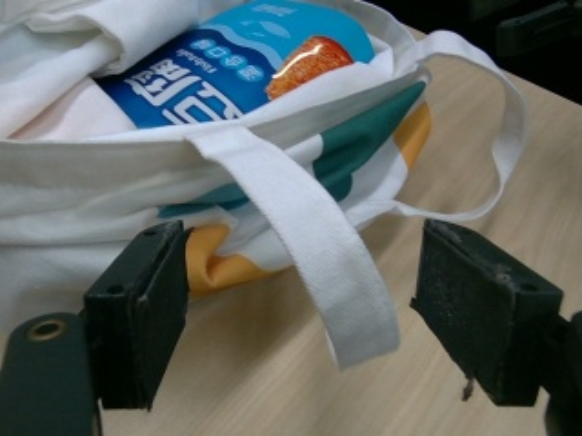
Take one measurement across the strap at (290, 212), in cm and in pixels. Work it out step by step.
Physical span ≈ 9.8 cm
Opposite edges: (236, 129), (384, 354)
Span in the image = √((384 - 236)² + (354 - 129)²) = 269 px
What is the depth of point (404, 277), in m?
0.266
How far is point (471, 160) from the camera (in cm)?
37.0
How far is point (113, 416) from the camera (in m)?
0.184
